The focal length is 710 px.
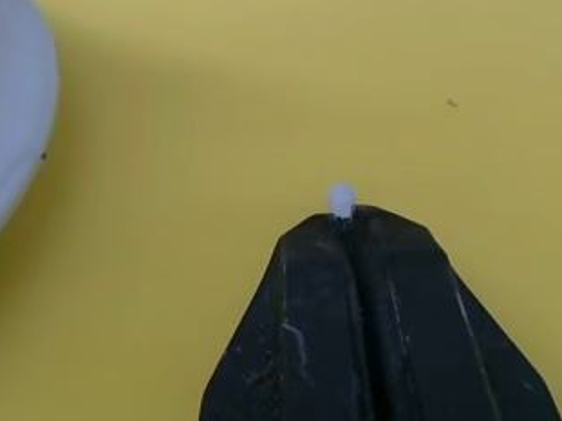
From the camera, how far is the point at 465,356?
0.223 ft

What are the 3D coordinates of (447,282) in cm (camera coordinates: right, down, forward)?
(1.8, 0.8, 7.7)

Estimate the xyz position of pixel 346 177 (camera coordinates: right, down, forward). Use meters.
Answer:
(0.011, -0.006, 0.122)

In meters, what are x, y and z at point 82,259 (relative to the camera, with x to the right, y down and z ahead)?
(-0.032, 0.008, 0.114)

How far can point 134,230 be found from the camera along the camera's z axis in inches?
4.63

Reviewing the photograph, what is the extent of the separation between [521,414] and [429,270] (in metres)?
0.019

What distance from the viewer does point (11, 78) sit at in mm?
115

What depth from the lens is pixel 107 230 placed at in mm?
118

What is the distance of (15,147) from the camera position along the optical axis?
0.362 ft

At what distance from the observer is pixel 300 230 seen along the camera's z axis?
0.093 meters

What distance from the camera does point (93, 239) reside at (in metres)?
0.117

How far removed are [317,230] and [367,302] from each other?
0.019 meters

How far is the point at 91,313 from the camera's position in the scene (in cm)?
10.8

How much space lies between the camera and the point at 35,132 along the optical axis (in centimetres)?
11.4
